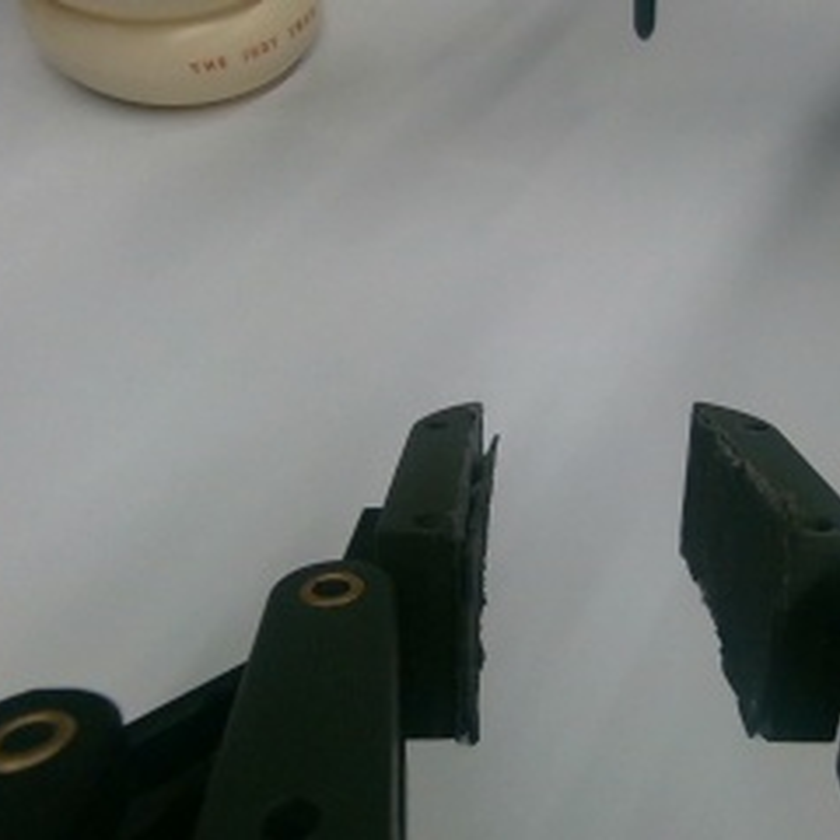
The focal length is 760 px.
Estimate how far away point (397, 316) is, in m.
0.236
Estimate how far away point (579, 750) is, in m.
0.181
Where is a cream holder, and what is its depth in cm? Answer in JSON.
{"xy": [152, 50], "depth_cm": 24.3}
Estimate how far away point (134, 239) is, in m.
0.240
